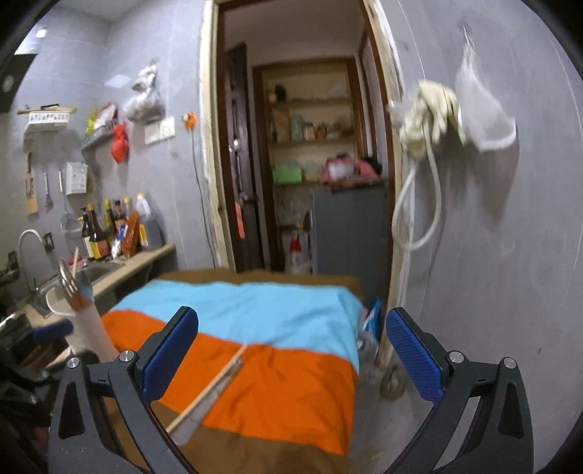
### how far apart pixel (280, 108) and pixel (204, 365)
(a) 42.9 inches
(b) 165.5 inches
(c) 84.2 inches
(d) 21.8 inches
c

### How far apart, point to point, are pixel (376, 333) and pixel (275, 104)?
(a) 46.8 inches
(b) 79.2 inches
b

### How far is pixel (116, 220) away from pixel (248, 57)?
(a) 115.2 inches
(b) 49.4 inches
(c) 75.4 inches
c

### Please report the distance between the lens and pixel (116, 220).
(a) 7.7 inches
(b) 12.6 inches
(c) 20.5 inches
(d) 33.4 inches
d

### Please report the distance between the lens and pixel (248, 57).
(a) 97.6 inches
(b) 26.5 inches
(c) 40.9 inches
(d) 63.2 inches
d

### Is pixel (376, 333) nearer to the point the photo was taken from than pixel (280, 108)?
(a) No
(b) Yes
b

